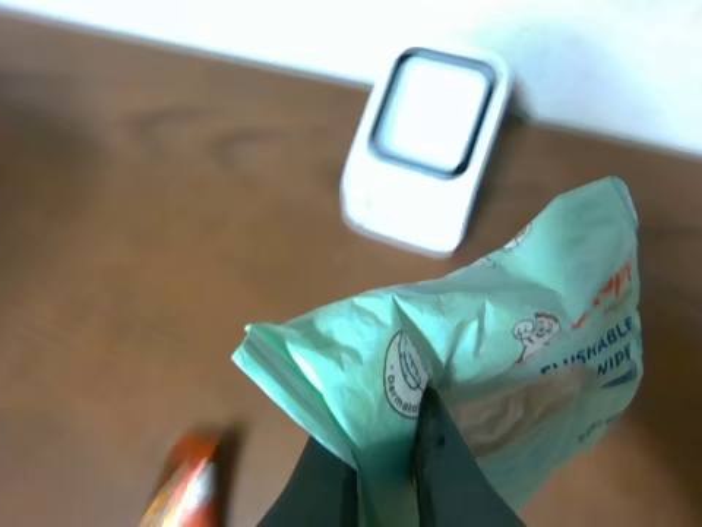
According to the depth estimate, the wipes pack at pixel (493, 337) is 4.0 inches from the camera.
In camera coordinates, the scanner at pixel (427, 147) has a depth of 12.0 inches.
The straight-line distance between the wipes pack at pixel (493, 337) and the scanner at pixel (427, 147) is 8.8 inches.
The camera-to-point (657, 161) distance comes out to 14.3 inches.
